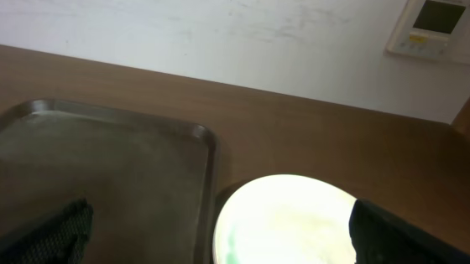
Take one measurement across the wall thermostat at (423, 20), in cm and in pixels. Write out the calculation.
Real span ≈ 11.9 cm
Endpoints: (402, 11), (455, 35)
Span in pixels = √((455 - 402)² + (35 - 11)²) = 58 px
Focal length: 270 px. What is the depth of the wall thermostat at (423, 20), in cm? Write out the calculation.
Depth = focal length × real span / span in pixels = 270 × 11.9 / 58 = 55.4 cm
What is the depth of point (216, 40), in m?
0.59
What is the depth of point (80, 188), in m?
0.31
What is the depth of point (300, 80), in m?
0.62
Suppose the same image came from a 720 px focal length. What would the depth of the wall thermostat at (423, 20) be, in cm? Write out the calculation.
Depth = focal length × real span / span in pixels = 720 × 11.9 / 58 = 147.7 cm
